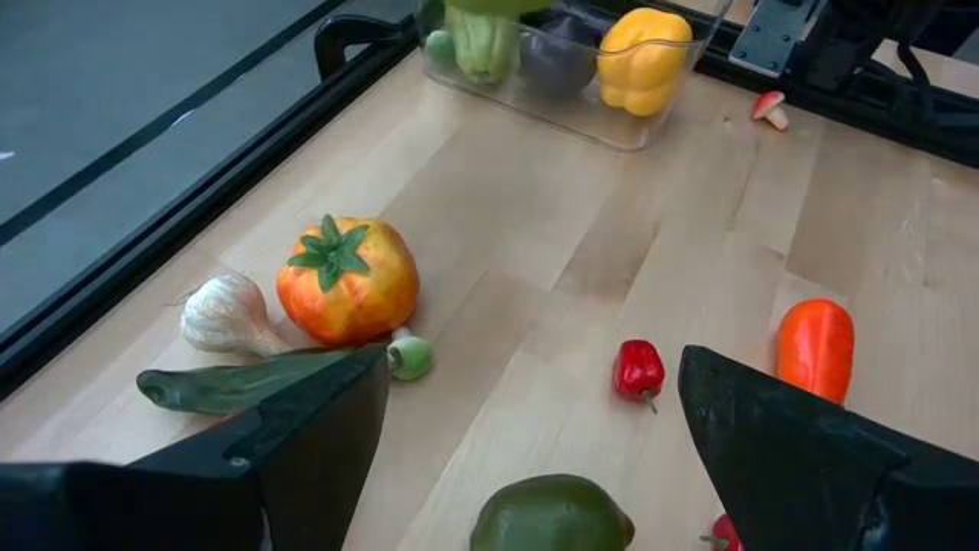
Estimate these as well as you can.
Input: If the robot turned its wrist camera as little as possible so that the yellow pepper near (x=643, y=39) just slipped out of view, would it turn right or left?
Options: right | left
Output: left
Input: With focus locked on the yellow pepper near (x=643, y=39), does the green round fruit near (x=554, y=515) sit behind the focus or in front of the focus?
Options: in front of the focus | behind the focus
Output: in front of the focus
